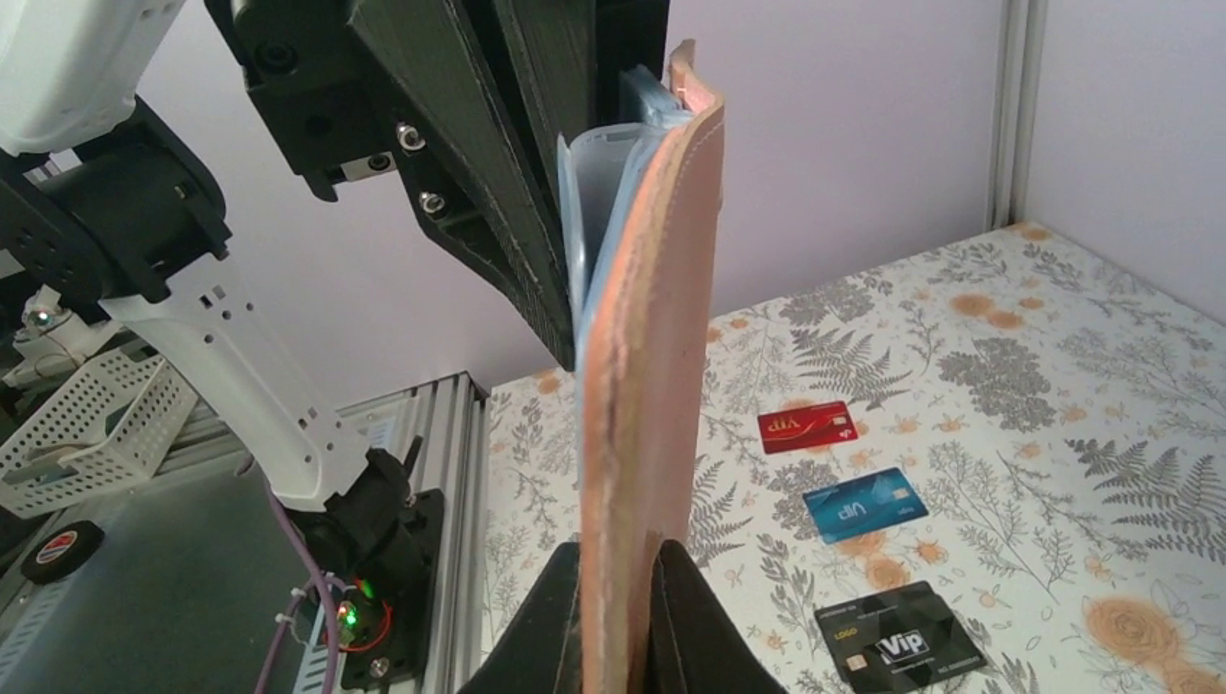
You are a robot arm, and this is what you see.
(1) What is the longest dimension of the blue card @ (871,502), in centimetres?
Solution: 8.5 centimetres or so.
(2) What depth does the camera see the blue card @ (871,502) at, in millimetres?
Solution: 511 millimetres, roughly.
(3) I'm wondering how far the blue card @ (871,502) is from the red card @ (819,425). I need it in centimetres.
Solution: It's about 9.8 centimetres.
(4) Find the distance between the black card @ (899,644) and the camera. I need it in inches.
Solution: I'd estimate 16.4 inches.
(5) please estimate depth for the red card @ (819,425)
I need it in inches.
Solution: The depth is 23.3 inches.
